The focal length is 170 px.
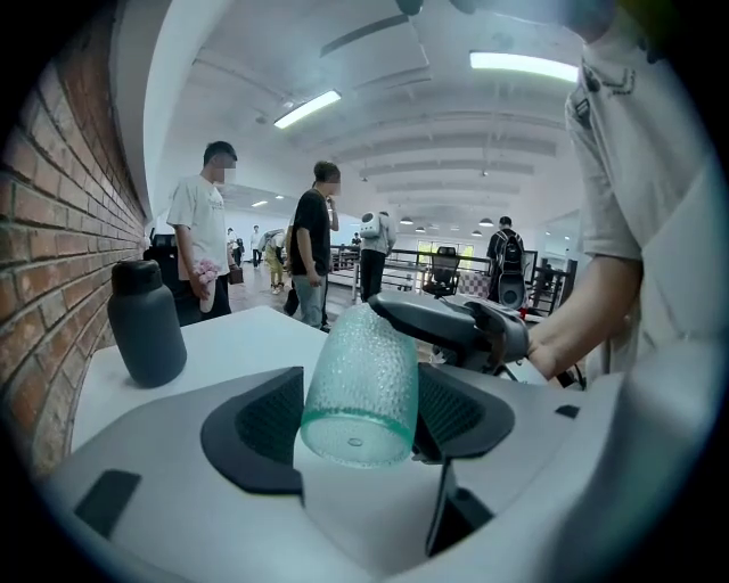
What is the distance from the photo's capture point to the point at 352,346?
8.8 centimetres

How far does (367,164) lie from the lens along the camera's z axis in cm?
389.9

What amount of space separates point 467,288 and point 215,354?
102.13 inches

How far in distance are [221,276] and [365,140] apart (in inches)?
146.99

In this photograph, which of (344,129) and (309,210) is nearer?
(309,210)

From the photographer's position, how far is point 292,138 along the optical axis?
2649 millimetres

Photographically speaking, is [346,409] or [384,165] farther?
[384,165]

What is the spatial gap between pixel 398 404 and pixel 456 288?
2.677m

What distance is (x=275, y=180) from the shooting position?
2875 mm

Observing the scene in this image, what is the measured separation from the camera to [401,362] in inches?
3.24

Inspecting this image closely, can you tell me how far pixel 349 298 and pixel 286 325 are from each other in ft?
8.218

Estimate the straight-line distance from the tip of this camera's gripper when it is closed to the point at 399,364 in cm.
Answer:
3.4

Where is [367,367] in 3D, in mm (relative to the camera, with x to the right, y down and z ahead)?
(3, 38, 77)

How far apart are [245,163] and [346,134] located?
6.538 feet

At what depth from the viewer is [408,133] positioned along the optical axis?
8.688 feet

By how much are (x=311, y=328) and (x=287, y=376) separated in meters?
0.440

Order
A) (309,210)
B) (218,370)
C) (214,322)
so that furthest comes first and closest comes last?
1. (309,210)
2. (214,322)
3. (218,370)

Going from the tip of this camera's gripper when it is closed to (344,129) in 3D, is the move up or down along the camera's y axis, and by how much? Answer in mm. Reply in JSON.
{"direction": "up", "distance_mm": 3037}

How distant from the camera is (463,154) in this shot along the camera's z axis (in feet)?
9.692

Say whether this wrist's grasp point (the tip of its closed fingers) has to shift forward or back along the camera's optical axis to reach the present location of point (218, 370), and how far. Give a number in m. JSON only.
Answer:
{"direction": "forward", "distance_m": 0.149}

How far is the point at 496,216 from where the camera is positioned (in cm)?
437.7

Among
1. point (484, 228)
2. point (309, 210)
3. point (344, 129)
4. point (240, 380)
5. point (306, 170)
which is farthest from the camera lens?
point (484, 228)

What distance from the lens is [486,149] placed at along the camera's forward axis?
2523mm

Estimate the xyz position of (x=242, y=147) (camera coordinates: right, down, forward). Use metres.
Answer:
(-2.067, -2.422, 2.100)

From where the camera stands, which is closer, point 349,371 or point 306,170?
point 349,371

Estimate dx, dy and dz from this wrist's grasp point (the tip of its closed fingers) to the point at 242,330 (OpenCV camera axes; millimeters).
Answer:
(-341, 70, 304)

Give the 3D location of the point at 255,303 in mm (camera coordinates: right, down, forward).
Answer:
(-1655, 263, 2430)
